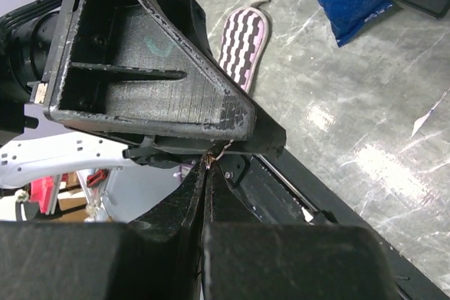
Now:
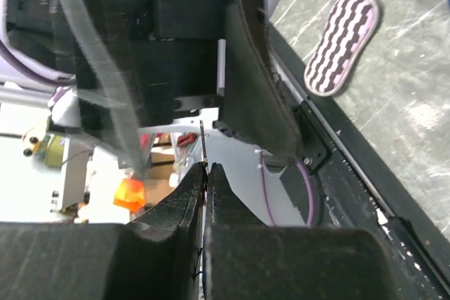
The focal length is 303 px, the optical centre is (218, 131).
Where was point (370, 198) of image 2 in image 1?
[293, 198]
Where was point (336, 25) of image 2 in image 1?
[232, 38]
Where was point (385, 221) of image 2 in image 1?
[311, 217]
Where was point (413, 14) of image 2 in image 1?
[297, 22]
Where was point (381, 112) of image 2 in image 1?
[287, 114]
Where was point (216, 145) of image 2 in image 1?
[129, 178]
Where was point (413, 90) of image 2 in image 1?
[311, 90]
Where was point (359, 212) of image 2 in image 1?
[286, 215]
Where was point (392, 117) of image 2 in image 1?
[298, 118]
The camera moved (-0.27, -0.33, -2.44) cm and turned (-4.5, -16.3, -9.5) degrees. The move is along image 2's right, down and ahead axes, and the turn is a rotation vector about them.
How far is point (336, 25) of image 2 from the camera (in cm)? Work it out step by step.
Match in image 1: (232, 38)
Lens distortion: small
Corrected for the turn = (232, 38) rotated by (4.5, 16.3, 9.5) degrees = (343, 16)
Parallax in y = 16 - 25 = -9 px, too small to triangulate
Depth by eye ~ 45.6 cm
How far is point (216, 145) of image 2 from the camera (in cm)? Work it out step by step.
Match in image 1: (129, 178)
Lens distortion: small
Corrected for the turn = (129, 178) rotated by (4.5, 16.3, 9.5) degrees = (213, 145)
Parallax in x = 213 - 216 = -3 px, too small to triangulate
Depth by eye ~ 80.3 cm
